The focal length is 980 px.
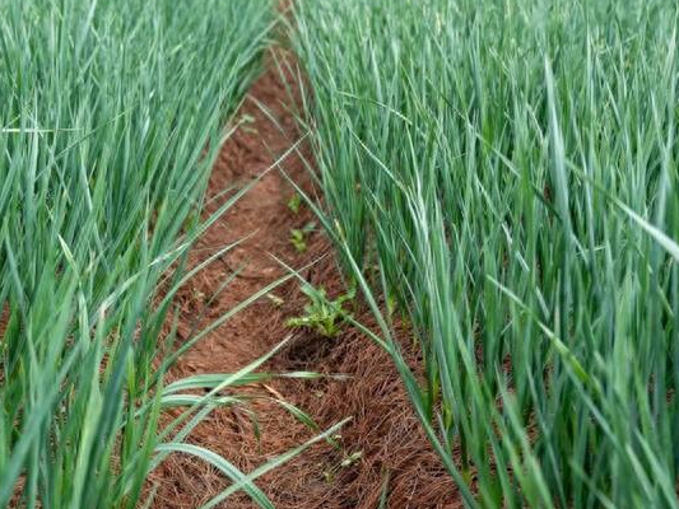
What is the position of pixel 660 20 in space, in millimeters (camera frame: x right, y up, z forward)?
(907, 662, 2902)

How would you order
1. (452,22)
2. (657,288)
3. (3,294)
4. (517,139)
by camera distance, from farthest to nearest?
(452,22)
(517,139)
(3,294)
(657,288)

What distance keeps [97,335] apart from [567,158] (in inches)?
35.6

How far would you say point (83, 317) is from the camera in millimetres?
1267

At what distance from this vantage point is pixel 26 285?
1464 millimetres

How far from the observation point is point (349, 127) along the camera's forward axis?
2.27 metres

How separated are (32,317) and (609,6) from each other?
2615mm

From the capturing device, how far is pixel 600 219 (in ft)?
5.15

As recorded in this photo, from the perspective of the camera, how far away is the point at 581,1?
296 centimetres

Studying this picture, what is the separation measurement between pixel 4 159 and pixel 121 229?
0.98 ft

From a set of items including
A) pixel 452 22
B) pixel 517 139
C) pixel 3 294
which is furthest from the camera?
pixel 452 22

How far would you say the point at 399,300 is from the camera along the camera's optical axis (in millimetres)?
2225

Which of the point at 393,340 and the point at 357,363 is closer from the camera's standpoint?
the point at 393,340

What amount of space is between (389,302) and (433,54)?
0.86m

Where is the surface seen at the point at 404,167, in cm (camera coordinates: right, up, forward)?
(14, 19, 220)

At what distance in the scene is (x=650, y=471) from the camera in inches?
42.5

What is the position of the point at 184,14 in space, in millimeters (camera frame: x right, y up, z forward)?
(-581, 896, 3653)

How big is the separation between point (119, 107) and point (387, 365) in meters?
0.82

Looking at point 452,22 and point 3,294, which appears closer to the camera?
point 3,294

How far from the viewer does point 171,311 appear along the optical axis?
7.75 feet

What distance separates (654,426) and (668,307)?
20 cm

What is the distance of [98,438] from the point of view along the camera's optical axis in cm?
114

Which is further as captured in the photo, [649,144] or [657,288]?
[649,144]
